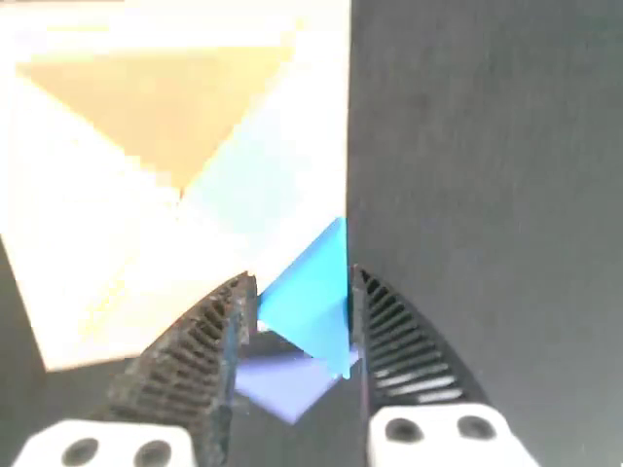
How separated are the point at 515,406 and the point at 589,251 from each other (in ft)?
0.347

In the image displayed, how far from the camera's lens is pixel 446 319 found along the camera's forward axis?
0.733 feet

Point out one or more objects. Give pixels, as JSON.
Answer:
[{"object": "blue triangle", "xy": [311, 291]}]

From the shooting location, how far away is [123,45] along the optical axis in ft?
0.450

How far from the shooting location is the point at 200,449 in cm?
7.5

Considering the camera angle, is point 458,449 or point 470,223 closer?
point 458,449

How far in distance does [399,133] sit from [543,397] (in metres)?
0.200

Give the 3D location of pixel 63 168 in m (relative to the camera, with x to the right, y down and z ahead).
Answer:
(-0.087, -0.022, 0.148)

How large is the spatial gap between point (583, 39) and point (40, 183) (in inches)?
8.29

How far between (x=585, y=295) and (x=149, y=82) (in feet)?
0.782

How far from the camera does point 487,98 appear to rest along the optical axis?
0.586 ft

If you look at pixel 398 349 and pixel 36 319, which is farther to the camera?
pixel 36 319

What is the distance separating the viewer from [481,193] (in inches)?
7.78

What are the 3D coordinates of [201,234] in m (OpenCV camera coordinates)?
(-0.046, 0.000, 0.168)

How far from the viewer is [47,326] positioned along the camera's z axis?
17.0 cm

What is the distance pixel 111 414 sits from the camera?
0.078 meters

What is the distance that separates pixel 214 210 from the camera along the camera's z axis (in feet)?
0.543

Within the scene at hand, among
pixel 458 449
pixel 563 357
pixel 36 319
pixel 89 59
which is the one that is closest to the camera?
pixel 458 449
